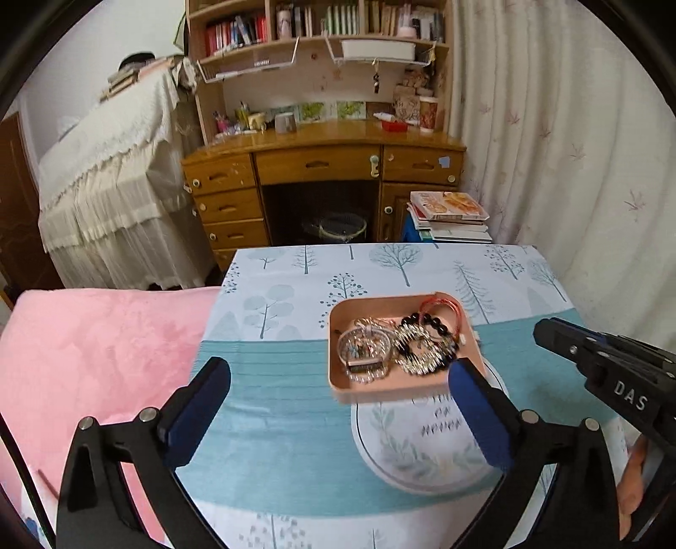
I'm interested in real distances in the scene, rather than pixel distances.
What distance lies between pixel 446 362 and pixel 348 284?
19.9 cm

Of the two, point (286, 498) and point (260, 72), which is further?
point (260, 72)

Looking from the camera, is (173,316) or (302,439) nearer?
(302,439)

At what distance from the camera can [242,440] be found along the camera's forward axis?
9.90 inches

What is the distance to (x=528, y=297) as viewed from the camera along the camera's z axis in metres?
0.376

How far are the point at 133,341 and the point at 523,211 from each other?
3.773ft

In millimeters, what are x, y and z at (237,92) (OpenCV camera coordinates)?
(-557, -1088, 1076)

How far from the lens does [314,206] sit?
1.405 metres

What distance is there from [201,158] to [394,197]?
0.834 metres

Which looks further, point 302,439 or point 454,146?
point 454,146

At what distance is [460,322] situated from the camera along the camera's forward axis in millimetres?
315

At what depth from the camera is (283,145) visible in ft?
2.866

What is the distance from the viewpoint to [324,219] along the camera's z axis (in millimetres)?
1354

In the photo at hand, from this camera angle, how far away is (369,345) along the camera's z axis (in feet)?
1.027

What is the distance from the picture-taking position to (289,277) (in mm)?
439

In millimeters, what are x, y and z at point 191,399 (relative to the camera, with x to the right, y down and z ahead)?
(-51, 40, 75)

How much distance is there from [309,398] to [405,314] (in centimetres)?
17.5

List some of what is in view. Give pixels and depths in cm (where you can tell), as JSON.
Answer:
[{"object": "clear bangle", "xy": [363, 342]}, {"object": "black bead bracelet", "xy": [435, 323]}, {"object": "tree-print tablecloth", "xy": [275, 401], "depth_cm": 28.8}, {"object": "red cord bracelet", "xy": [446, 302]}, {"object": "white plate", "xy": [423, 465], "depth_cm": 22.3}, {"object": "pink tray", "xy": [338, 321], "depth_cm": 34.0}]
